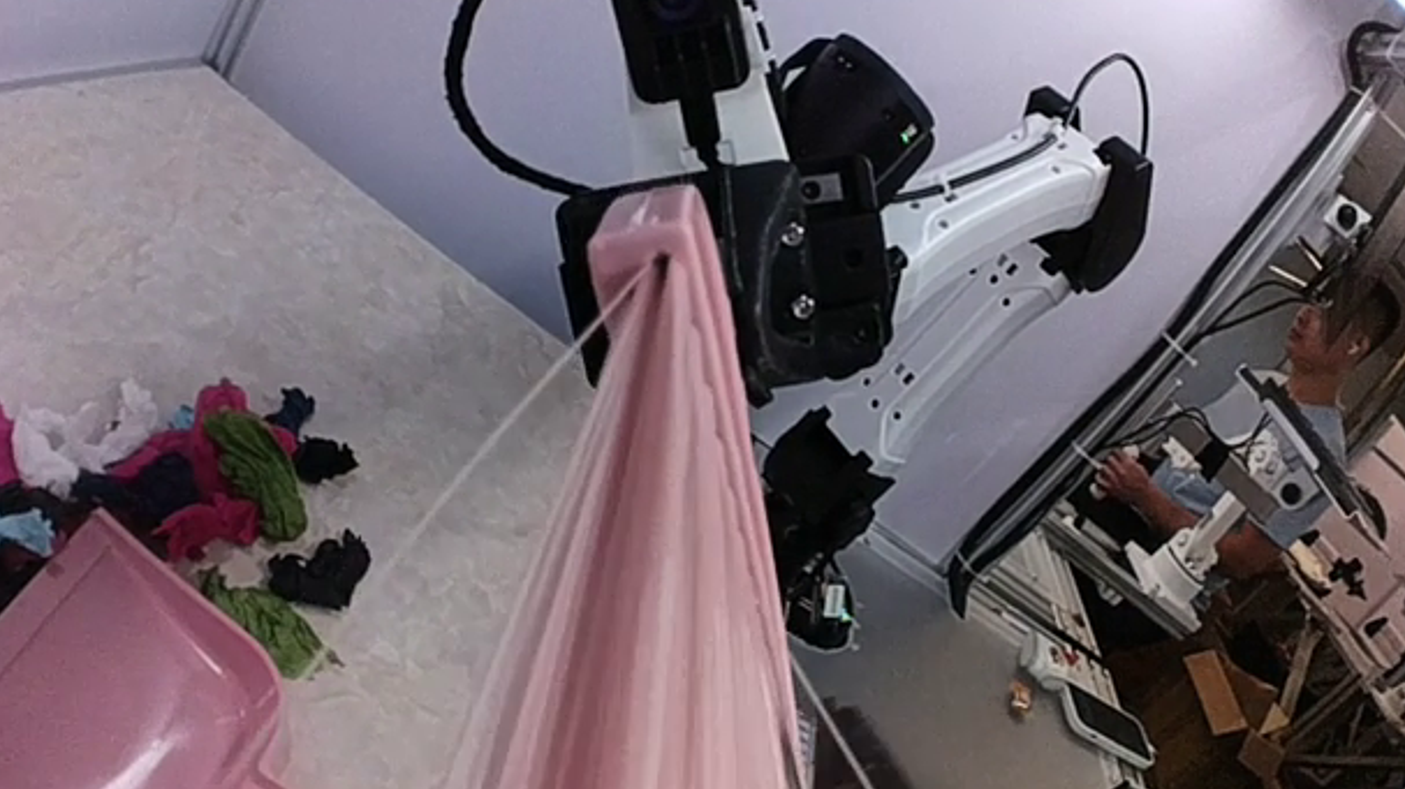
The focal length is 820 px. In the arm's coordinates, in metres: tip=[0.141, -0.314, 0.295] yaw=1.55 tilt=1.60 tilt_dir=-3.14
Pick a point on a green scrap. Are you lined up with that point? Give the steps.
Green scrap: pixel (258, 468)
Where the gripper would land if it went straight down: below the image
Gap right in the image ~ -0.118 m
Gap up in the image ~ 0.245 m
Image right, in the arm's axes = (cos(yaw), sin(yaw)) = (cos(1.55), sin(1.55)) = (0.021, 1.000)
Image up, in the arm's axes = (-sin(yaw), cos(yaw)) = (-1.000, 0.021)
Move = gap right * image right + gap up * image up = -0.118 * (0.021, 1.000) + 0.245 * (-1.000, 0.021) = (-0.247, -0.113) m
Target = tip + move = (0.141, -0.314) + (-0.247, -0.113) = (-0.106, -0.427) m
Length of the move = sqrt((-0.247)**2 + (-0.113)**2) = 0.272 m
Lined up (within 0.02 m)? 0.272 >= 0.02, so no
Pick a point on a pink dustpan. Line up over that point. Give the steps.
Pink dustpan: pixel (123, 699)
Where the gripper would land if it went straight down: below the image
Gap right in the image ~ -0.112 m
Gap up in the image ~ 0.107 m
Image right, in the arm's axes = (cos(yaw), sin(yaw)) = (cos(1.55), sin(1.55)) = (0.021, 1.000)
Image up, in the arm's axes = (-sin(yaw), cos(yaw)) = (-1.000, 0.021)
Move = gap right * image right + gap up * image up = -0.112 * (0.021, 1.000) + 0.107 * (-1.000, 0.021) = (-0.109, -0.110) m
Target = tip + move = (0.141, -0.314) + (-0.109, -0.110) = (0.032, -0.424) m
Length of the move = sqrt((-0.109)**2 + (-0.110)**2) = 0.155 m
Lined up before the move (within 0.02 m)? 0.155 >= 0.02, so no
